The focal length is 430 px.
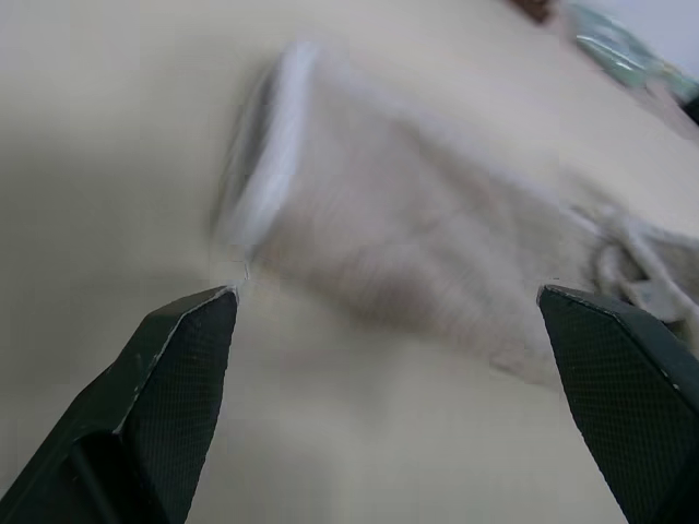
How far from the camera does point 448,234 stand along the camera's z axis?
17.9 centimetres

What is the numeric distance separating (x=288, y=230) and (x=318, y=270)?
0.052 ft

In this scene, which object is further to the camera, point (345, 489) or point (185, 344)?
point (345, 489)

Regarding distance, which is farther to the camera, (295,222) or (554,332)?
(295,222)

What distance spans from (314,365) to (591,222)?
20.1 cm

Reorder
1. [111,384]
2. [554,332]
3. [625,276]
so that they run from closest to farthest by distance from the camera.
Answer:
[111,384]
[554,332]
[625,276]

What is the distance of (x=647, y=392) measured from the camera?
65 mm

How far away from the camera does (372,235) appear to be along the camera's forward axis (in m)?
0.153

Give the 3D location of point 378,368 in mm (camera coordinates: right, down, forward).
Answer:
(9, 33, 134)

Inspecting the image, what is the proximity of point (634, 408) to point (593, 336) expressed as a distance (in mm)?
15

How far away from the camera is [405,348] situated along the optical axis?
14.2 centimetres

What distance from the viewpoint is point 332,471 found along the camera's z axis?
111 millimetres

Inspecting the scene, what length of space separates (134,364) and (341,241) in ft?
0.293

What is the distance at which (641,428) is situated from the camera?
0.066m

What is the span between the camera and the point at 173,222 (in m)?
0.124

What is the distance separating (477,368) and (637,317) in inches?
3.25

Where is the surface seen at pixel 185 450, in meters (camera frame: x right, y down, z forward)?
(-0.027, 0.031, 0.071)

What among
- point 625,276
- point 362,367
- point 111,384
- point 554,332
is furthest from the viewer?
point 625,276

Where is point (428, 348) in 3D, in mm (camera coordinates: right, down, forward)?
(27, 29, 146)

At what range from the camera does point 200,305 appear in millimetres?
81

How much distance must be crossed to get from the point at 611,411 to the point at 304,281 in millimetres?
87

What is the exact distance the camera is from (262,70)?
0.574 ft

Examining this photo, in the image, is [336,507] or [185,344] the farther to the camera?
[336,507]
